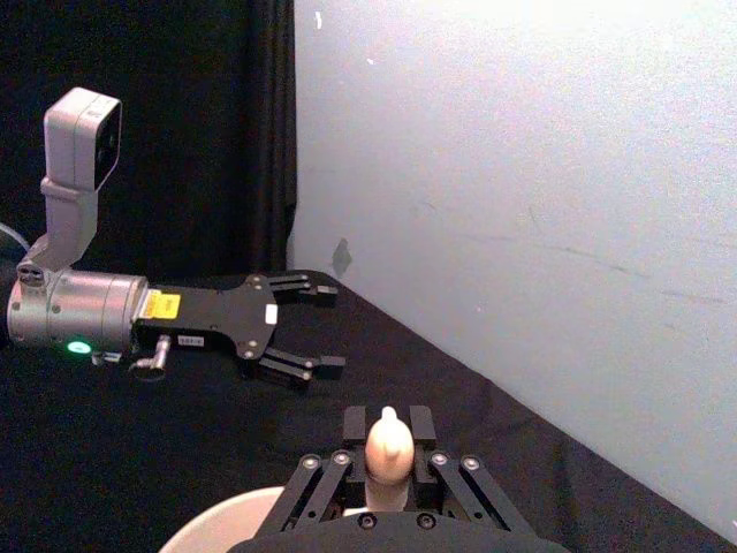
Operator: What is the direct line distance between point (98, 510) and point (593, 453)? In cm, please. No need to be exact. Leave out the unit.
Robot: 42
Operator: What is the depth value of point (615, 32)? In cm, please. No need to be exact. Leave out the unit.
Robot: 38
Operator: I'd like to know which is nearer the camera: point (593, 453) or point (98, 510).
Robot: point (98, 510)
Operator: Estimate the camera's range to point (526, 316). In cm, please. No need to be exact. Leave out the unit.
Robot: 49
